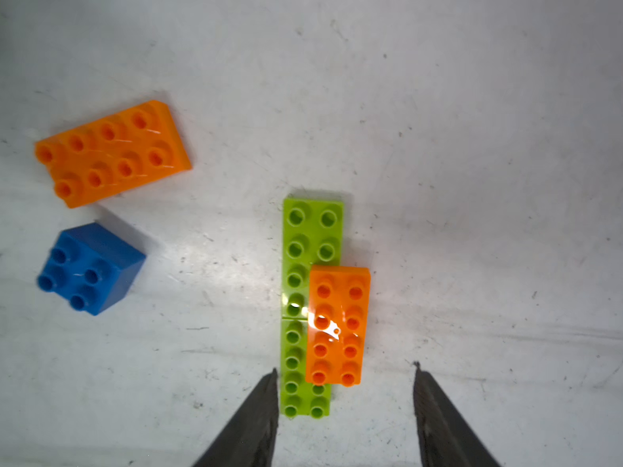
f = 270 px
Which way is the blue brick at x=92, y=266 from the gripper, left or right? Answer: I'm going with left.
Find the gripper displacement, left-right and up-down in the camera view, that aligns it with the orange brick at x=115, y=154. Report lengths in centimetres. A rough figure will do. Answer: Correction is 11 cm to the left and 6 cm up.
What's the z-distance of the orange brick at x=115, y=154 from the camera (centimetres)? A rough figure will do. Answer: 13 cm, roughly.
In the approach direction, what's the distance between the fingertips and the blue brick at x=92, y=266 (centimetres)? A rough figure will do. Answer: I'd say 4 cm.
